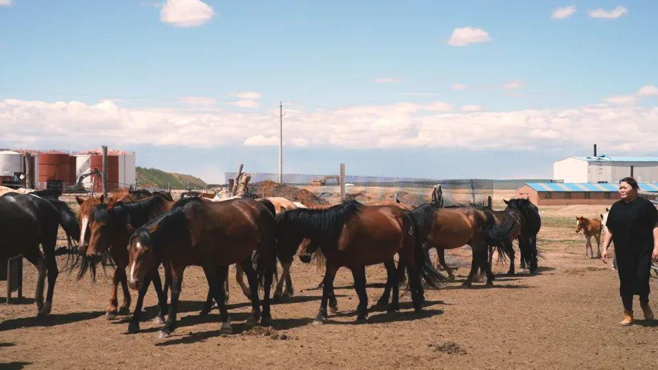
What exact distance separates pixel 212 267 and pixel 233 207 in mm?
1025

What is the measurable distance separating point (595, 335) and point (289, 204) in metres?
7.27

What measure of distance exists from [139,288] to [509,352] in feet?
15.8

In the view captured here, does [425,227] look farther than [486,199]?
No

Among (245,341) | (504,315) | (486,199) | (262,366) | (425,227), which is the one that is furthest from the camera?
(486,199)

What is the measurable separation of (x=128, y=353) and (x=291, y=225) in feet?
10.5

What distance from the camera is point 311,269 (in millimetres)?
16509

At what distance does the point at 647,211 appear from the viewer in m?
8.57

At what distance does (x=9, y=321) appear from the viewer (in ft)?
31.8

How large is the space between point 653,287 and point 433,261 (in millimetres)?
6278

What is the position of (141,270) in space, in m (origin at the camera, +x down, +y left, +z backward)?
(1.12, 2.47, -8.11)

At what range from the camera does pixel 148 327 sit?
30.0 feet

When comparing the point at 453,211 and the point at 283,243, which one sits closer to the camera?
the point at 283,243

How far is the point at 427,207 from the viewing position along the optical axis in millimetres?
13223

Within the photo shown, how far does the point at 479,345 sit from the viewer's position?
7776mm

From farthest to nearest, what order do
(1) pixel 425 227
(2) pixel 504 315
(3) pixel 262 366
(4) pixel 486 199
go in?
(4) pixel 486 199
(1) pixel 425 227
(2) pixel 504 315
(3) pixel 262 366

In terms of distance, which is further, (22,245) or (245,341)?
(22,245)

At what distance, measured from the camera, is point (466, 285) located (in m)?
13.3

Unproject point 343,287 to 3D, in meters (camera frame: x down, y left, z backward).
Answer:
(2.26, -0.31, -13.58)

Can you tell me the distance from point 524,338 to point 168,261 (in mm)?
5022

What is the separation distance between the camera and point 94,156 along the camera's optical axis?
42.8 metres

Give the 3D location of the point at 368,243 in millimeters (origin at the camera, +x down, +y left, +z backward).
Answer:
(925, -627, -9758)

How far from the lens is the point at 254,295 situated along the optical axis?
9.22 m
